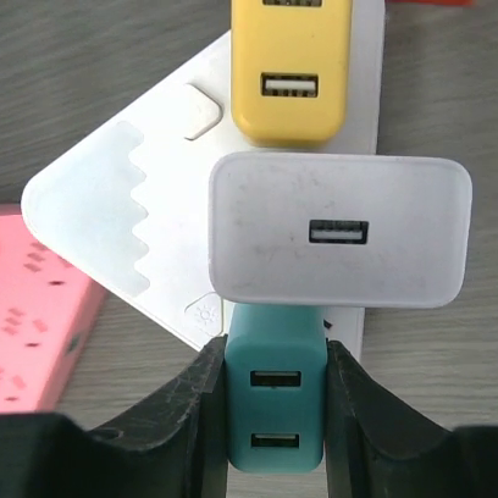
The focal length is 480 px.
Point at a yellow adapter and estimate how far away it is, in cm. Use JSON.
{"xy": [291, 43], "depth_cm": 10.2}
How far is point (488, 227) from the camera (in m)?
0.191
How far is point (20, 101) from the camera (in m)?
0.252
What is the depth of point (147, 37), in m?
0.220
